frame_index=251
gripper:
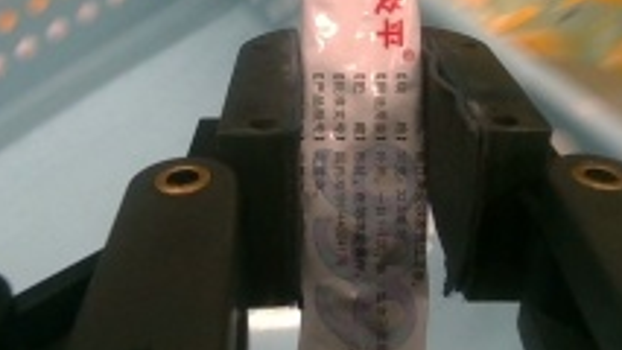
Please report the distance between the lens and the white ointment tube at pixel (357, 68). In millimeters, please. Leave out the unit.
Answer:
100
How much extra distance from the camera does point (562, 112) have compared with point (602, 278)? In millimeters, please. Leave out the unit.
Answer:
73
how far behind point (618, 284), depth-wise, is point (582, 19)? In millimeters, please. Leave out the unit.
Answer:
178
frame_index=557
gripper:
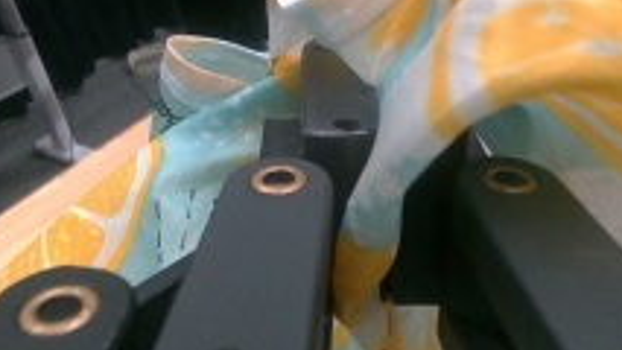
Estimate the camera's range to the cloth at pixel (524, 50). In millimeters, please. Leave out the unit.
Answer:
72
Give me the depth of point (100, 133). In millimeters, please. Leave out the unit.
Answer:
1910
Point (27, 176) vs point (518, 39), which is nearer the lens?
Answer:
point (518, 39)
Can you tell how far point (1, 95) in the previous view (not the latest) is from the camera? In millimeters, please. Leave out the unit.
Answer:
265
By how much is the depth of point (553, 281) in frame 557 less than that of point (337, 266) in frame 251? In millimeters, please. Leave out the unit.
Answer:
40
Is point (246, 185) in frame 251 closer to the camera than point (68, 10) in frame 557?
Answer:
Yep.
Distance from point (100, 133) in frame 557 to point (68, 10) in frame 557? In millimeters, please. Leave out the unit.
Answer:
476
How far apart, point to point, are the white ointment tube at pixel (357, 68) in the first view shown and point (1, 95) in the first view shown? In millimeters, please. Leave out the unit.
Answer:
215
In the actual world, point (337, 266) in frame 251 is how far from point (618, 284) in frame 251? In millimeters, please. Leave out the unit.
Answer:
48
